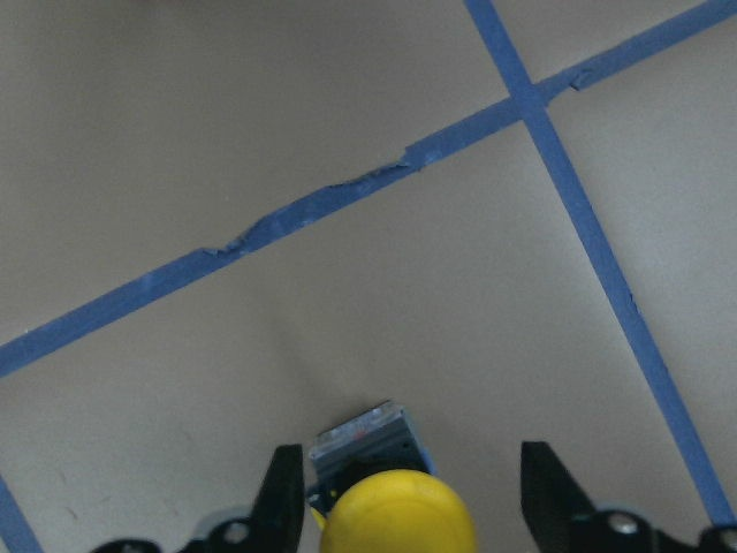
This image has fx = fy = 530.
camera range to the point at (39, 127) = 0.185 m
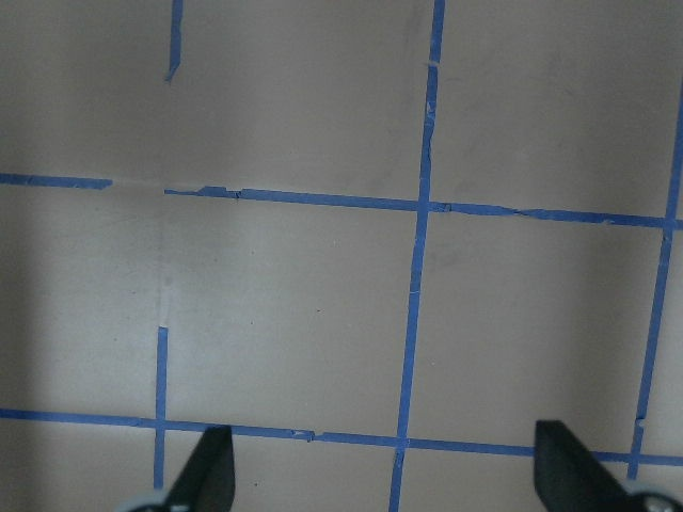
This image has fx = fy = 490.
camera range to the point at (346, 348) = 0.490 m
